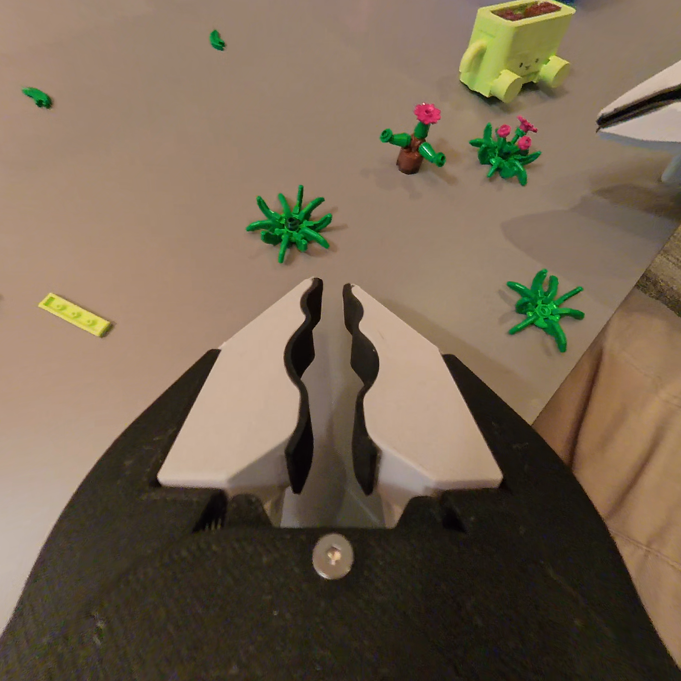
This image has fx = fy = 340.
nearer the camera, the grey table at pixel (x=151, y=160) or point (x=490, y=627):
point (x=490, y=627)
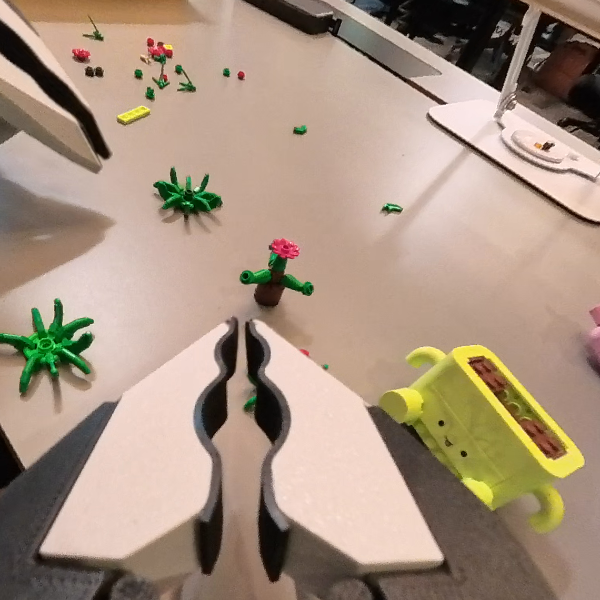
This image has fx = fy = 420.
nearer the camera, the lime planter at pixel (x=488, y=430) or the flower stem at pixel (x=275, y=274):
lime planter
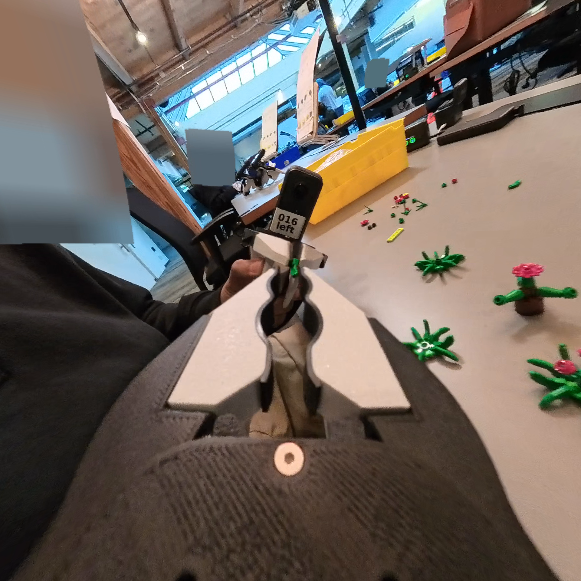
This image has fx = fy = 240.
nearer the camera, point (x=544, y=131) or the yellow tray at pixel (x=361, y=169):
point (x=544, y=131)
